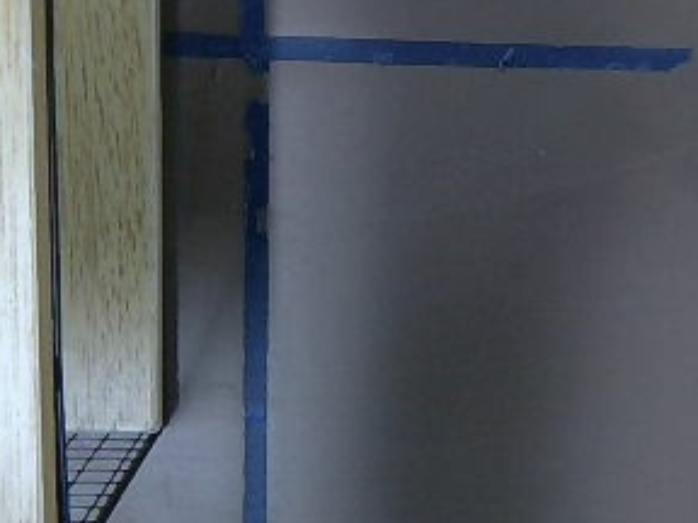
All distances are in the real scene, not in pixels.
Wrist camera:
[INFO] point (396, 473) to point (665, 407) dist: 124 millimetres
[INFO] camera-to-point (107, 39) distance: 461 millimetres
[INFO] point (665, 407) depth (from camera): 492 millimetres
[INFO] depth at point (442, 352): 491 millimetres
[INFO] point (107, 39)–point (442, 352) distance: 188 millimetres
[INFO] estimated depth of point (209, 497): 504 millimetres
